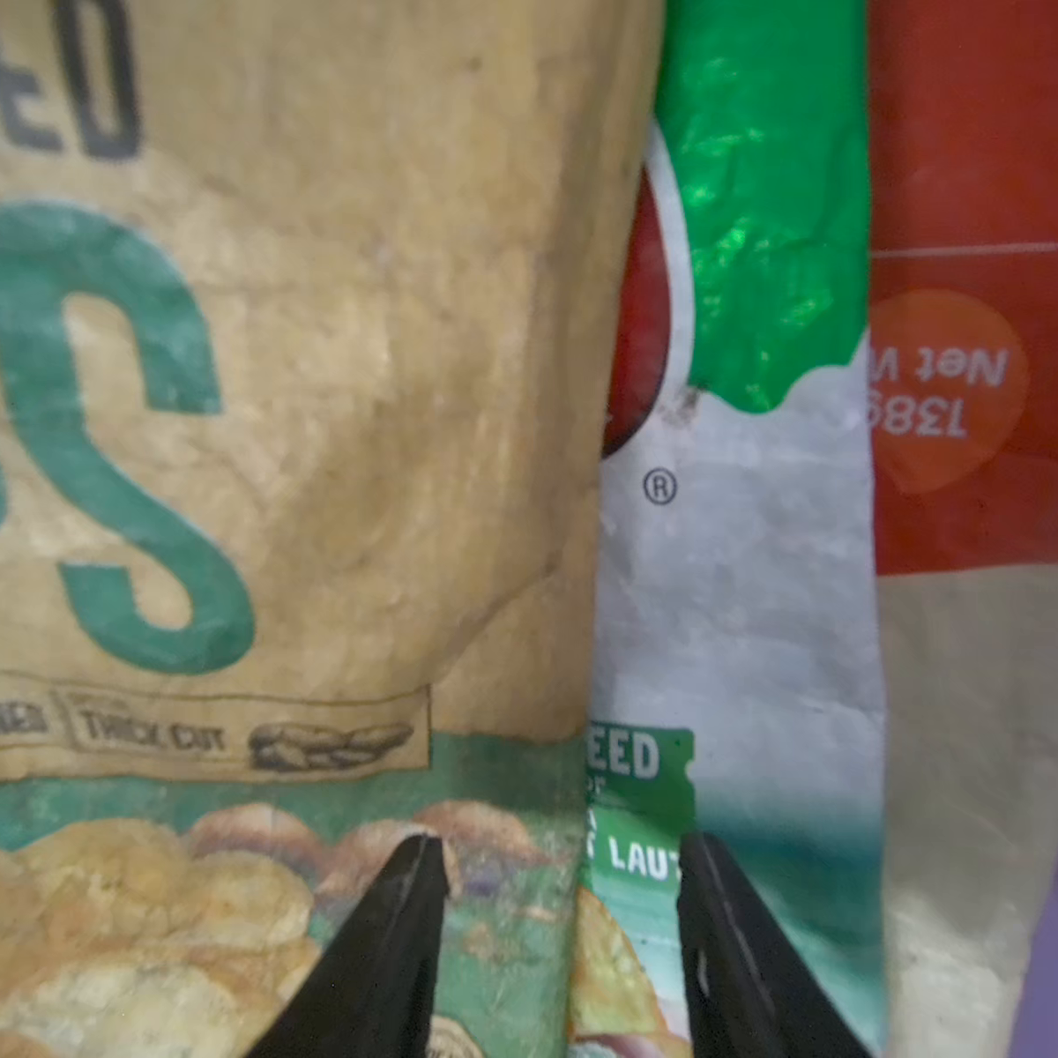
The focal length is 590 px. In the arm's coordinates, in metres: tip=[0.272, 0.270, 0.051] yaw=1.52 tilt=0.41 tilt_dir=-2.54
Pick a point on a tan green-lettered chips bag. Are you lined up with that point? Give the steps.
Tan green-lettered chips bag: pixel (180, 277)
Where the gripper would land: (569, 856)
Offset right in the image ≈ -0.030 m
Offset up in the image ≈ 0.078 m
Image right, in the arm's axes = (cos(yaw), sin(yaw)) = (cos(1.52), sin(1.52)) = (0.051, 0.999)
Image up, in the arm's axes = (-sin(yaw), cos(yaw)) = (-0.999, 0.051)
Move = offset right · image right + offset up · image up = -0.030 · (0.051, 0.999) + 0.078 · (-0.999, 0.051) = (-0.079, -0.026) m
Goal = tip + move = (0.272, 0.270) + (-0.079, -0.026) = (0.193, 0.244) m
Length of the move = √((-0.079)² + (-0.026)²) = 0.083 m
Lined up (within 0.02 m)? 0.083 ≥ 0.02, so no
